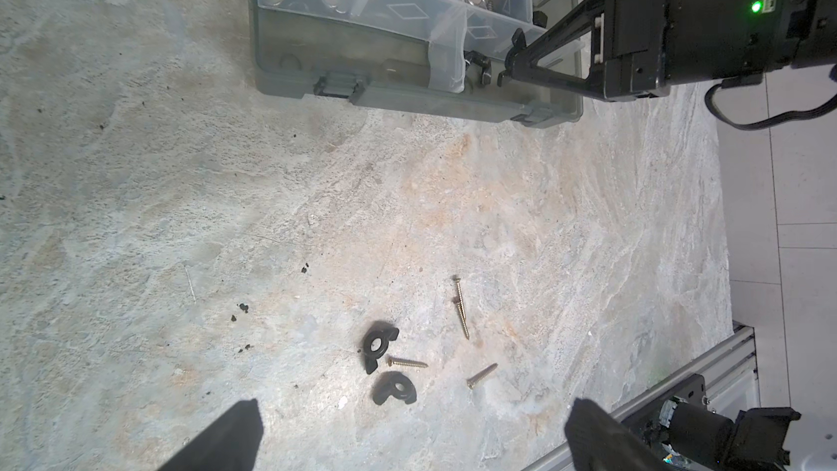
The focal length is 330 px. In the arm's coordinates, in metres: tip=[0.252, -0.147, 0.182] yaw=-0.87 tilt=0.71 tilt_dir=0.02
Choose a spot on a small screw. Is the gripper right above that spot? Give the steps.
Small screw: at (392, 360)
Where the gripper would land: (297, 316)
Offset right in the picture ≈ 0.077 m
Offset up in the picture ≈ -0.042 m
Picture right, in the arm's axes = (cos(yaw), sin(yaw)) = (cos(-0.87), sin(-0.87)) = (0.645, -0.764)
Picture up, in the arm's axes = (-sin(yaw), cos(yaw)) = (0.764, 0.645)
Move = offset right × picture right + offset up × picture up = 0.077 × (0.645, -0.764) + (-0.042) × (0.764, 0.645) = (0.018, -0.086) m
Target = tip + move = (0.252, -0.147) + (0.018, -0.086) = (0.270, -0.233) m
Length of the move = √(0.018² + (-0.086)²) = 0.088 m
Lined up (within 0.02 m)? 0.088 ≥ 0.02, so no
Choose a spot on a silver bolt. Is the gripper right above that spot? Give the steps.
Silver bolt: at (479, 377)
Where the gripper would land: (297, 316)
Offset right in the picture ≈ 0.168 m
Offset up in the picture ≈ -0.069 m
Picture right, in the arm's axes = (cos(yaw), sin(yaw)) = (cos(-0.87), sin(-0.87)) = (0.645, -0.764)
Picture up, in the arm's axes = (-sin(yaw), cos(yaw)) = (0.764, 0.645)
Move = offset right × picture right + offset up × picture up = 0.168 × (0.645, -0.764) + (-0.069) × (0.764, 0.645) = (0.056, -0.173) m
Target = tip + move = (0.252, -0.147) + (0.056, -0.173) = (0.308, -0.320) m
Length of the move = √(0.056² + (-0.173)²) = 0.182 m
Lined up (within 0.02 m)? 0.182 ≥ 0.02, so no
